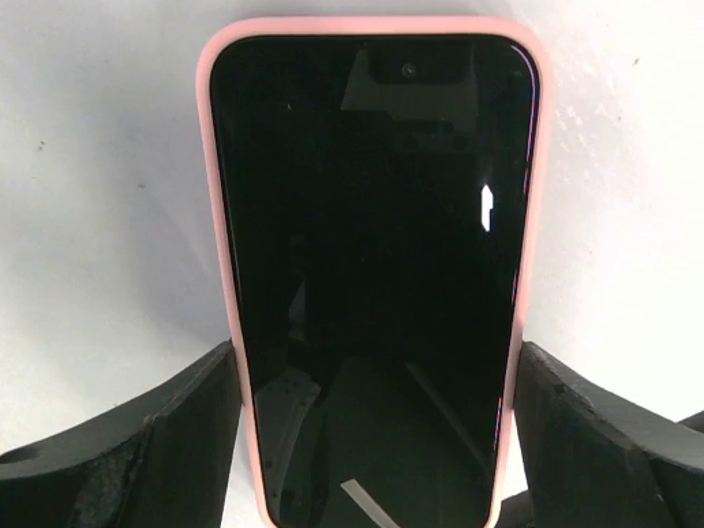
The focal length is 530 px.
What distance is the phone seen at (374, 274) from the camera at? From the viewpoint of this photo, the phone seen at (374, 274) is 12.9 centimetres away.
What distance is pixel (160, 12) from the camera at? From the viewpoint of this photo, pixel (160, 12) is 12.2 centimetres away.
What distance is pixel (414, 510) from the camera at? From the viewpoint of this photo, pixel (414, 510) is 15.6 centimetres away.
